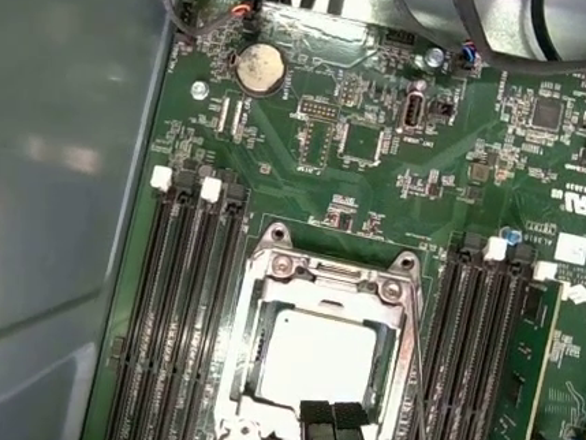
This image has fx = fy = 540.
How far is point 230,141 from where the picture was taken? Tell me briefly.
Answer: That's 23.0 cm.
Estimate the real-world distance between point 230,141 and point 496,77. Tell me briefly.
Answer: It's about 11.7 cm.
What is the depth value of point 496,77? Tell me briefly.
Answer: The depth is 22.7 cm.
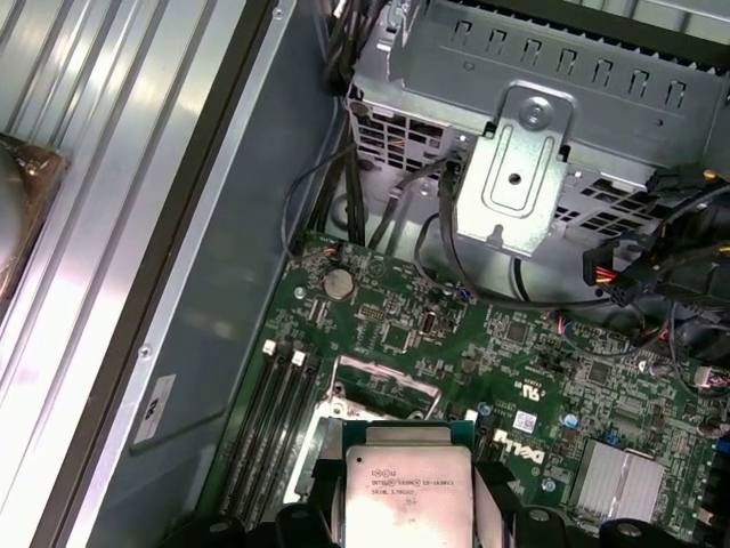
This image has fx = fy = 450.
How far is point 358,155 from where the picture was taken? Tell me briefly.
Answer: That's 32.5 cm.
Estimate the real-world distance between point 706,498 and point 585,273. Tell me briefly.
Answer: It's about 16.5 cm.
What is the depth value of point 456,142? Tell me briefly.
Answer: The depth is 25.0 cm.
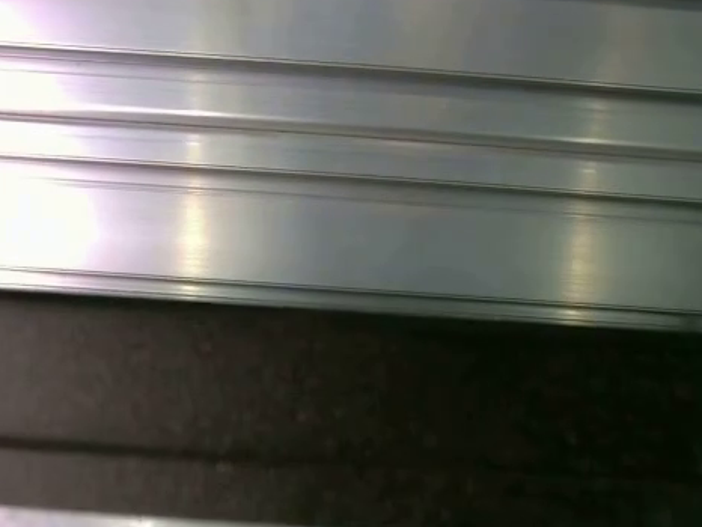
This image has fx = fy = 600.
How far is point 598,137 from where the picture was taken? Tell me briefly.
Answer: That's 22.1 cm.
Estimate the real-world distance between point 259,133 and point 54,26. Tell me briefly.
Answer: It's about 8.3 cm.
What is the depth value of point 54,26? Tell me briefly.
Answer: The depth is 22.1 cm.
